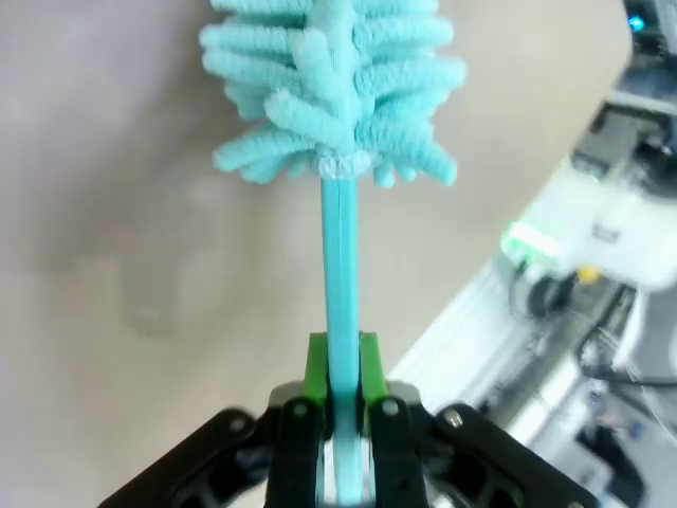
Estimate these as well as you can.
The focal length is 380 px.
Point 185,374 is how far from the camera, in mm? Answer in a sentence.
Point 185,374 lies at roughly 202 millimetres from the camera.
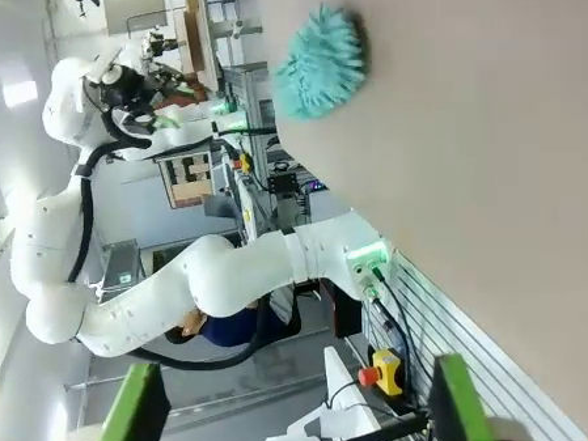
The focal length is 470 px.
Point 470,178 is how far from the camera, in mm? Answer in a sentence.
Point 470,178 lies at roughly 370 millimetres from the camera.
